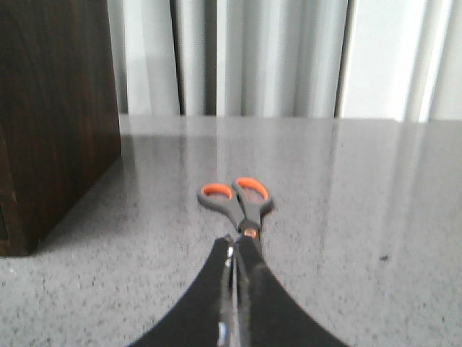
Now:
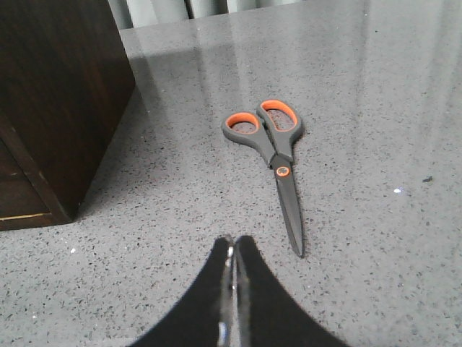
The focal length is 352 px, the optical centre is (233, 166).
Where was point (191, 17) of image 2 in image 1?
[182, 114]
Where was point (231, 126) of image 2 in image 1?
[206, 194]
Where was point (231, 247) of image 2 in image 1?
on the gripper
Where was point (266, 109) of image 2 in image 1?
[241, 185]
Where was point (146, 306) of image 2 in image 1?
[89, 341]
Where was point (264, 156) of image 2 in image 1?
[234, 221]
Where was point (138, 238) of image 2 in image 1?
[94, 279]
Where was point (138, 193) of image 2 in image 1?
[102, 239]
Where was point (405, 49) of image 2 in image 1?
[366, 160]
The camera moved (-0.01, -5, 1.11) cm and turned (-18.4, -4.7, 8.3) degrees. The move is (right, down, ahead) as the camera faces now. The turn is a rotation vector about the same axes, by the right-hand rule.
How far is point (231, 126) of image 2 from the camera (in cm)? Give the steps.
In image 1: (206, 194)
Lens distortion: small
With the camera's turn undone = (206, 194) rotated by (18.4, 4.7, -8.3) degrees = (231, 81)
Disparity in y = 81 − 126 = -45 px
Pixels from centre = 81 − 166 = -85 px
Depth = (focal length × move down − pixels from centre × move ahead) / disparity = (352 × (-5) − (-85) × 1.11) / (-45) = (-1760 − (-94.35)) / (-45) = -1665.65 / (-45) = 37.0 cm
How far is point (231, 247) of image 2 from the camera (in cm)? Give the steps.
In image 1: it moves with the camera, so can't triangulate
Estimated depth ≈ 10.3 cm
